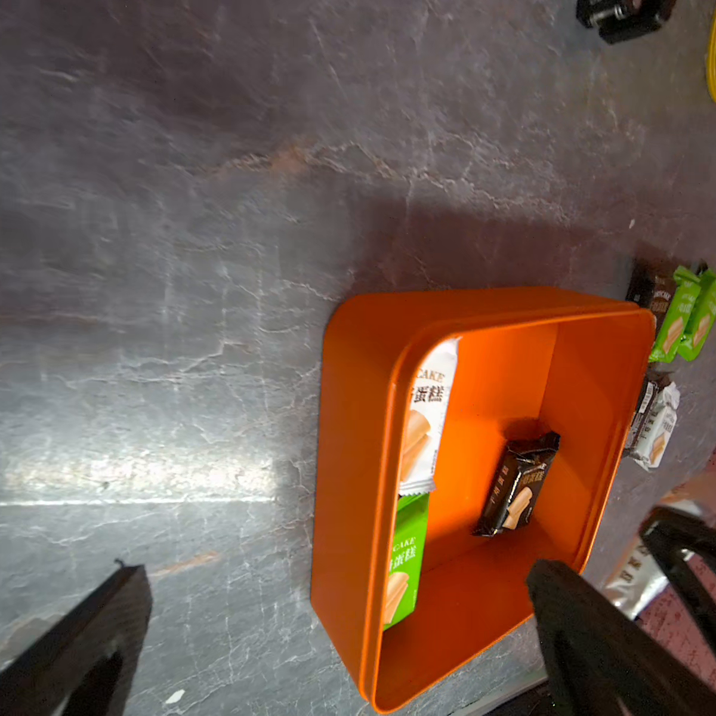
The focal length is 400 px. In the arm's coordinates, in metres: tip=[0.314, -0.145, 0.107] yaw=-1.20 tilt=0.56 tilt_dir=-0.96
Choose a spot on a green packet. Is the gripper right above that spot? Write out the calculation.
Green packet: at (399, 605)
Going straight down, the gripper lands at: (225, 414)
Error right in the image ≈ 0.074 m
Error up in the image ≈ -0.116 m
Image right, in the arm's axes = (cos(yaw), sin(yaw)) = (cos(-1.20), sin(-1.20)) = (0.362, -0.932)
Image up, in the arm's axes = (-sin(yaw), cos(yaw)) = (0.932, 0.362)
Move = error right * image right + error up * image up = 0.074 * (0.362, -0.932) + (-0.116) * (0.932, 0.362) = (-0.081, -0.111) m
New position = tip + move = (0.314, -0.145) + (-0.081, -0.111) = (0.233, -0.256) m
Length of the move = sqrt((-0.081)^2 + (-0.111)^2) = 0.137 m
Lined up (within 0.02 m)? 0.137 >= 0.02, so no
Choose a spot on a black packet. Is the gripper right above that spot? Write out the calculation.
Black packet: at (526, 460)
Going straight down, the gripper lands at: (225, 414)
Error right in the image ≈ 0.191 m
Error up in the image ≈ -0.075 m
Image right, in the arm's axes = (cos(yaw), sin(yaw)) = (cos(-1.20), sin(-1.20)) = (0.362, -0.932)
Image up, in the arm's axes = (-sin(yaw), cos(yaw)) = (0.932, 0.362)
Move = error right * image right + error up * image up = 0.191 * (0.362, -0.932) + (-0.075) * (0.932, 0.362) = (-0.001, -0.205) m
New position = tip + move = (0.314, -0.145) + (-0.001, -0.205) = (0.313, -0.350) m
Length of the move = sqrt((-0.001)^2 + (-0.205)^2) = 0.205 m
Lined up (within 0.02 m)? 0.205 >= 0.02, so no
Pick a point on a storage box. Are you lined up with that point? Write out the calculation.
Storage box: at (554, 349)
Going straight down, the gripper lands at: (225, 414)
Error right in the image ≈ 0.227 m
Error up in the image ≈ -0.012 m (measured parallel to the ground, though from here the point appears above the landing spot)
Image right, in the arm's axes = (cos(yaw), sin(yaw)) = (cos(-1.20), sin(-1.20)) = (0.362, -0.932)
Image up, in the arm's axes = (-sin(yaw), cos(yaw)) = (0.932, 0.362)
Move = error right * image right + error up * image up = 0.227 * (0.362, -0.932) + (-0.012) * (0.932, 0.362) = (0.071, -0.216) m
New position = tip + move = (0.314, -0.145) + (0.071, -0.216) = (0.385, -0.361) m
Length of the move = sqrt(0.071^2 + (-0.216)^2) = 0.227 m
Lined up (within 0.02 m)? 0.227 >= 0.02, so no
